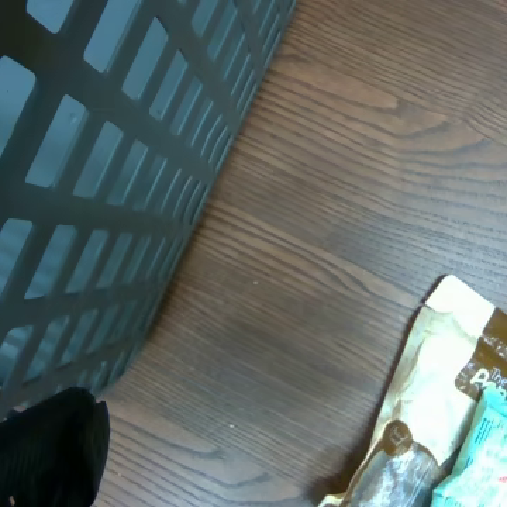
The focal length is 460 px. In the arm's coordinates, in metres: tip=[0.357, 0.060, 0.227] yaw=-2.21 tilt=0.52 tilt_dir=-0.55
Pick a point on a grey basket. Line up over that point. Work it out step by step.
Grey basket: at (69, 85)
Spot straight below the gripper: (334, 321)
Gap right in the image ≈ -0.072 m
Gap up in the image ≈ 0.082 m
Image right, in the arm's axes = (cos(yaw), sin(yaw)) = (cos(-2.21), sin(-2.21)) = (-0.597, -0.803)
Image up, in the arm's axes = (-sin(yaw), cos(yaw)) = (0.803, -0.597)
Move = gap right × image right + gap up × image up = -0.072 × (-0.597, -0.803) + 0.082 × (0.803, -0.597) = (0.109, 0.009) m
Goal = tip + move = (0.357, 0.060) + (0.109, 0.009) = (0.466, 0.069) m
Length of the move = √(0.109² + 0.009²) = 0.109 m
Already lined up (within 0.02 m)? 0.109 ≥ 0.02, so no
